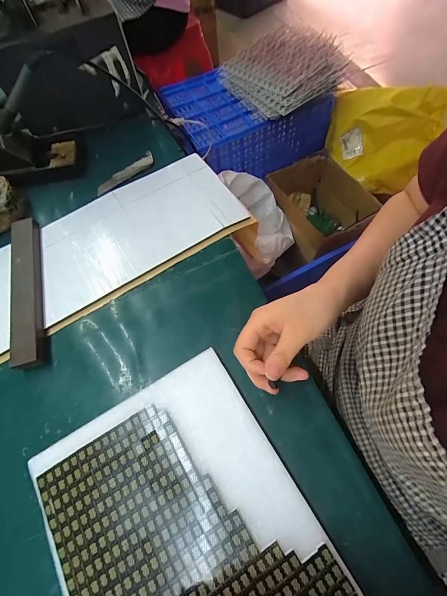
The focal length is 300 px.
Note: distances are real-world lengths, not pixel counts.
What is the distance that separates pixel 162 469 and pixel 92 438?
7.7 centimetres

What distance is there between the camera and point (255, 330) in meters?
0.284

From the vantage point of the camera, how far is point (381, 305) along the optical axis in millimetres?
242

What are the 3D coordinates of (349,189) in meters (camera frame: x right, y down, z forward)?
(0.425, -0.364, 1.000)

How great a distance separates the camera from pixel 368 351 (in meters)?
0.241

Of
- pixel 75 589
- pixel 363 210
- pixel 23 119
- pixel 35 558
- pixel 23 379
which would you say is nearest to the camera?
pixel 75 589

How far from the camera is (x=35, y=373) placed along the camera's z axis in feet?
1.142

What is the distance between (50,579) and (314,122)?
130.4 cm

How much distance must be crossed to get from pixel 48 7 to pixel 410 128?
1060mm

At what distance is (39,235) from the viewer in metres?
0.429

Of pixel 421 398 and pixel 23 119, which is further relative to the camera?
pixel 23 119

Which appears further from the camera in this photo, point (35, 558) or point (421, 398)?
point (35, 558)

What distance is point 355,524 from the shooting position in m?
0.253

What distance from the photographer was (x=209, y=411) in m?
0.301

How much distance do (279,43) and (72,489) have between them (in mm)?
1365

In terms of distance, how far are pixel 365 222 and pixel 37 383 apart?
3.030 feet

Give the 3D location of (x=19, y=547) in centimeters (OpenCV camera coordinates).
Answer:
(-18.7, 23.0, 27.9)

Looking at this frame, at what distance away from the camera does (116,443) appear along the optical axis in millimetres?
294

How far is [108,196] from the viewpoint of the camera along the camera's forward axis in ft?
1.468

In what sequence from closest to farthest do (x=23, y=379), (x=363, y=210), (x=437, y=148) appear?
1. (x=437, y=148)
2. (x=23, y=379)
3. (x=363, y=210)

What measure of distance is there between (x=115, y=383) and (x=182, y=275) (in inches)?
5.90

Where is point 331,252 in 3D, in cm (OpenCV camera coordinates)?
(33.7, -14.0, 92.2)
